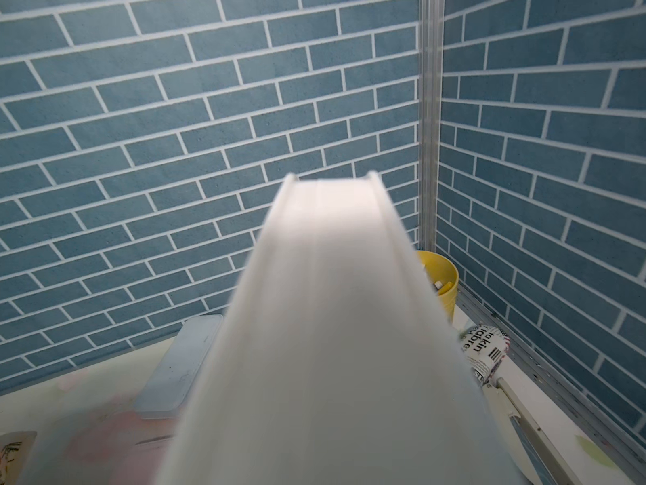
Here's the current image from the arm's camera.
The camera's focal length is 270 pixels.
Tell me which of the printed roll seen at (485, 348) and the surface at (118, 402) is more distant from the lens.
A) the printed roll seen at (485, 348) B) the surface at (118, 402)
B) the surface at (118, 402)
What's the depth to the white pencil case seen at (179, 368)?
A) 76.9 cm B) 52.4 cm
B) 52.4 cm
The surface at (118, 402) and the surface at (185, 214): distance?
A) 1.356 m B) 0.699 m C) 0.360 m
C) 0.360 m
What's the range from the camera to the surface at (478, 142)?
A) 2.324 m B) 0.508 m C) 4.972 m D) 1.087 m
B) 0.508 m
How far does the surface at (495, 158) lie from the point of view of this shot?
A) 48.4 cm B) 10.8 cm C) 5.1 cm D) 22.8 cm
A) 48.4 cm
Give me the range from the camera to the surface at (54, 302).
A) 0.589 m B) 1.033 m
A) 0.589 m
